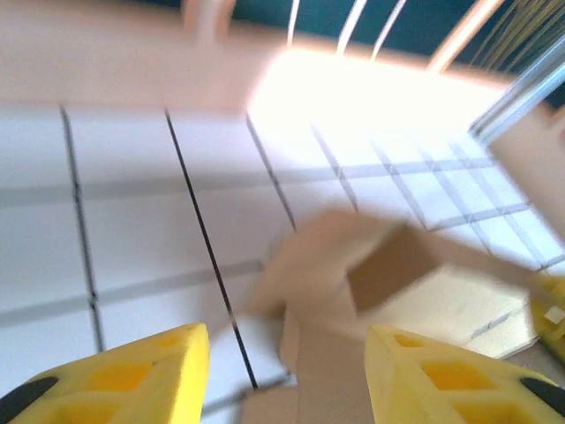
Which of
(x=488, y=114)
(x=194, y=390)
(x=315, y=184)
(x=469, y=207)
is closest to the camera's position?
(x=194, y=390)

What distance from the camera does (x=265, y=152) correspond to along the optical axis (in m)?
0.42

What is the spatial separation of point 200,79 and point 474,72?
1.450 ft

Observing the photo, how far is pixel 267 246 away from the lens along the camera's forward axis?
0.35 meters

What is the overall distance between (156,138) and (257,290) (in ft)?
0.66

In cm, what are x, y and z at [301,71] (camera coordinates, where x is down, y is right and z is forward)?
(-17.0, 2.5, 41.6)

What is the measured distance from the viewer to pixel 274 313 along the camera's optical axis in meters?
0.30

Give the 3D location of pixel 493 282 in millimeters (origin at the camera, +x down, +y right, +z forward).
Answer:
(41, 126, 206)

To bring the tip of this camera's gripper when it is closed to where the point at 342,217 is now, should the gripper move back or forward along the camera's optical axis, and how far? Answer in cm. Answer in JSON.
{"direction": "forward", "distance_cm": 13.0}

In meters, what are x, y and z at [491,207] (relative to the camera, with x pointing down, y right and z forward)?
(-0.011, 0.339, 0.559)

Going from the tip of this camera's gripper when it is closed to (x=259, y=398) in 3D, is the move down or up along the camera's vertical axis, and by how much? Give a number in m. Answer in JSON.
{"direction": "down", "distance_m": 0.108}

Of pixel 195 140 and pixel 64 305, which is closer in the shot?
pixel 64 305

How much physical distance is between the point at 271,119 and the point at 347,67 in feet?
0.38

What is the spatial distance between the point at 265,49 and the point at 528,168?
0.56 meters

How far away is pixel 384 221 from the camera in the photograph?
0.752ft

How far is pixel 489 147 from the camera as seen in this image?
703 mm

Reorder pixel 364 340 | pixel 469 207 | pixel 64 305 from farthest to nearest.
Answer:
pixel 469 207, pixel 364 340, pixel 64 305

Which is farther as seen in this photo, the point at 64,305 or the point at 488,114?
the point at 488,114

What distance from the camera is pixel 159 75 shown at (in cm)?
34.9

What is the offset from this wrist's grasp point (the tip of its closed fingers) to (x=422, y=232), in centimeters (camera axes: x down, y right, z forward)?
(-2.3, 8.5, 11.9)

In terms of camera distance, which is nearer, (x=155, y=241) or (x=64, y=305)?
(x=64, y=305)

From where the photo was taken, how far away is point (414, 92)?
538mm

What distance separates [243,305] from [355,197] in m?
0.21

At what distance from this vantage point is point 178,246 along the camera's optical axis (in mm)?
311

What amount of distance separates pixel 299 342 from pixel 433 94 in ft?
1.52

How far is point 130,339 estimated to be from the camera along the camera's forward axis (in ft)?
0.83

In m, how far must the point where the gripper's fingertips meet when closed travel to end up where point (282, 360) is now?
0.21
